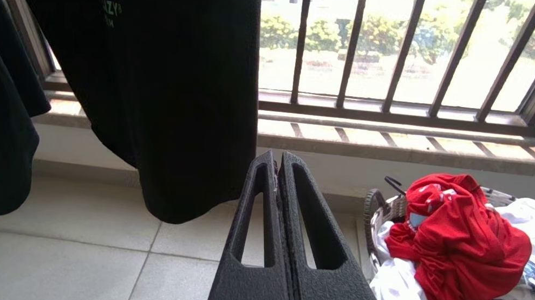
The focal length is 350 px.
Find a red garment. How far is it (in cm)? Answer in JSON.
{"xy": [468, 250], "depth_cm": 52.2}
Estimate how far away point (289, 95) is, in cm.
98.5
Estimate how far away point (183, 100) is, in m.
0.347
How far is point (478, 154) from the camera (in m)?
0.903
